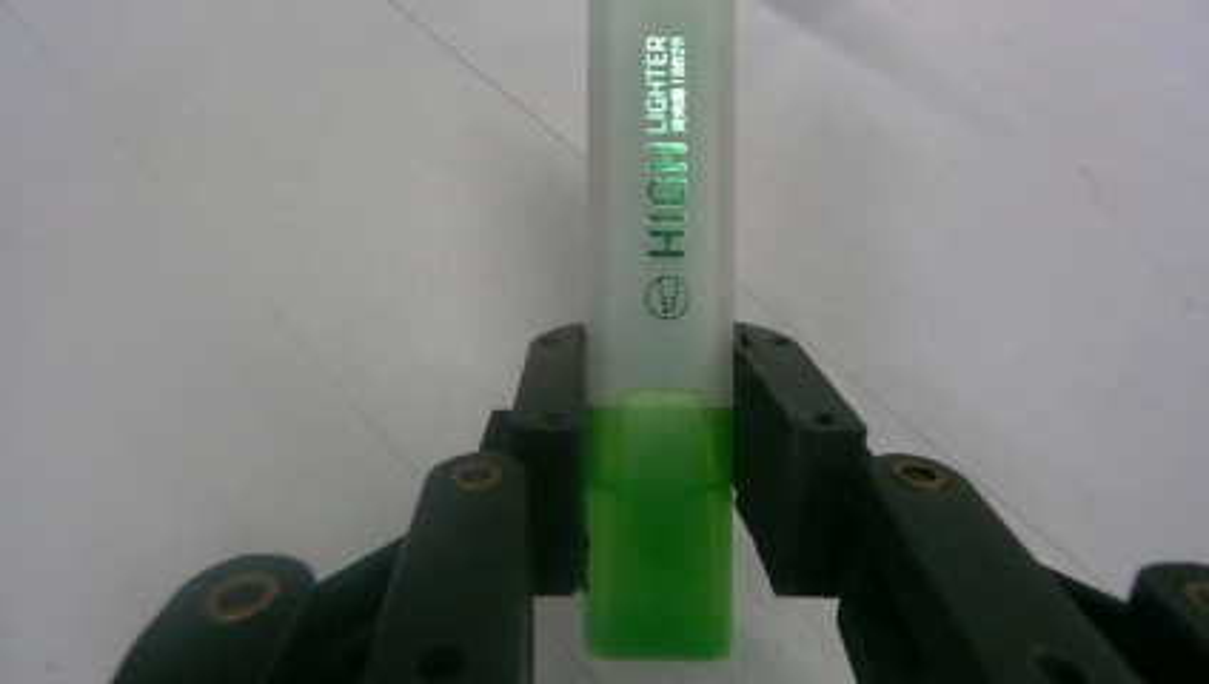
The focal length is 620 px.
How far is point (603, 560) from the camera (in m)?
0.083
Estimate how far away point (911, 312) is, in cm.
15.8
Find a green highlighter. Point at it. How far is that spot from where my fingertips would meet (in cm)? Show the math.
Where the fingertips would meet: pixel (652, 377), depth: about 11.2 cm
Green highlighter: pixel (660, 41), depth: about 8.8 cm
Forward = object depth - fingertip depth = 8.8 - 11.2 = -2.4 cm
Right of the fingertips: about -0.1 cm
Down from the fingertips: about -4.9 cm
Total distance = sqrt(forward^2 + right^2 + down^2) = sqrt((-2.4)^2 + (-0.1)^2 + (-4.9)^2) = 5.5 cm
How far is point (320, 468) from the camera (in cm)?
15.7
